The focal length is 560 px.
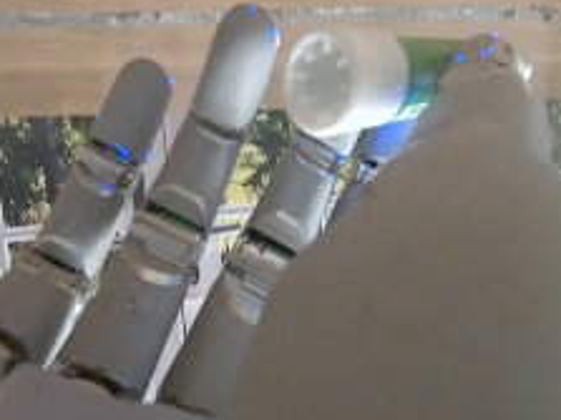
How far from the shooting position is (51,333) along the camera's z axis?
0.100 m

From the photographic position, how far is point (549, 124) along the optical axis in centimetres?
63.4

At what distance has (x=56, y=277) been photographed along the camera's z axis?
10.7 cm

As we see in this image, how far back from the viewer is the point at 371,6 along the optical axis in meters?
0.318

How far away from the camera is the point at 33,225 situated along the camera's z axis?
54.2 cm

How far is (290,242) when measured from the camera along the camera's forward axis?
12.7cm

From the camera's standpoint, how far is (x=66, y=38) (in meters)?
0.334

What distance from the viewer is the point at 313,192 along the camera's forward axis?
13.1cm
